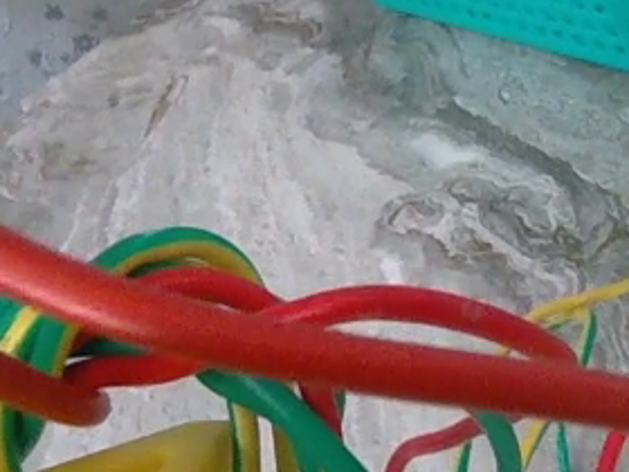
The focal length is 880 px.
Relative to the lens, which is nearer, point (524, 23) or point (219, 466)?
point (219, 466)

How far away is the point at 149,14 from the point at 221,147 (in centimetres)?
18.2

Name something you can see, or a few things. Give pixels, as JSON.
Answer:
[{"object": "cables", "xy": [405, 365]}]

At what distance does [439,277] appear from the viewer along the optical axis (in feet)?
1.074

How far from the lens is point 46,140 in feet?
1.705

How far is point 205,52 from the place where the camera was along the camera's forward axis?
0.516 m

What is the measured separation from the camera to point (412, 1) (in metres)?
0.429

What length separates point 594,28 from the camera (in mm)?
334

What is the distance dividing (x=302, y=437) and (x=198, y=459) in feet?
0.040

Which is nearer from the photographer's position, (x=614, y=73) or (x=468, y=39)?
(x=614, y=73)

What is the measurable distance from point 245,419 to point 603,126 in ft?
0.925

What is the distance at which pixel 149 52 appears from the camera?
545 millimetres

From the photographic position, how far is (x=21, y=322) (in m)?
0.085

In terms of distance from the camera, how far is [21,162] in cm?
51.5

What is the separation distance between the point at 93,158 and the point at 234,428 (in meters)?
0.410

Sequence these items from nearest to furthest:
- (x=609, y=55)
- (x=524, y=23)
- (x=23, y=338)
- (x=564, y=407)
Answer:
1. (x=564, y=407)
2. (x=23, y=338)
3. (x=609, y=55)
4. (x=524, y=23)

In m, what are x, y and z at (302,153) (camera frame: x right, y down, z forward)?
(-0.005, -0.039, 0.413)

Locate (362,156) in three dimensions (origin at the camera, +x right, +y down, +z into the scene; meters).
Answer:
(0.022, -0.036, 0.393)
